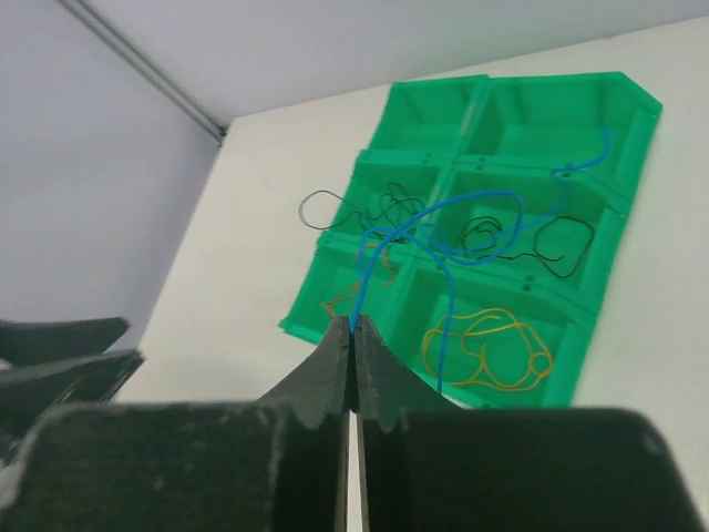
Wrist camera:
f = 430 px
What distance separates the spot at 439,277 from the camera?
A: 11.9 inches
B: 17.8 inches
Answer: B
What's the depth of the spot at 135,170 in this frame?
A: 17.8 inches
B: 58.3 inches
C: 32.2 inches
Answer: C
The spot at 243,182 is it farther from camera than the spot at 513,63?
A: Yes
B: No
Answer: A
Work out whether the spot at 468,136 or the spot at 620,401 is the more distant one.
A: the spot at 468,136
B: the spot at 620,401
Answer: A
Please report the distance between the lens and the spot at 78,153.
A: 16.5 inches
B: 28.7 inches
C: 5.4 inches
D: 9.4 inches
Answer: B
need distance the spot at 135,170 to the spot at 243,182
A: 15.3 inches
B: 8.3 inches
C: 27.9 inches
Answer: B
